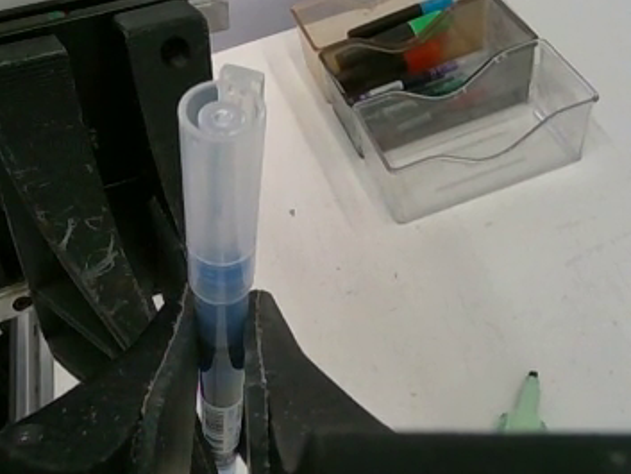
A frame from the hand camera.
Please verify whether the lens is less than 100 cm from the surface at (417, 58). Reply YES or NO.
YES.

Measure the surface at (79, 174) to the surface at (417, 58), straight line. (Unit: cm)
Roughly 52.1 cm.

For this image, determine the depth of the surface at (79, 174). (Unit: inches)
Roughly 6.4 in.

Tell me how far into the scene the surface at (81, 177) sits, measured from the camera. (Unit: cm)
Roughly 16.3 cm.

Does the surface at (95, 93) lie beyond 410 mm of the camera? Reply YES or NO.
NO.

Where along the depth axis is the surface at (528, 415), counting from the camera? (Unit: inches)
Roughly 17.2 in.

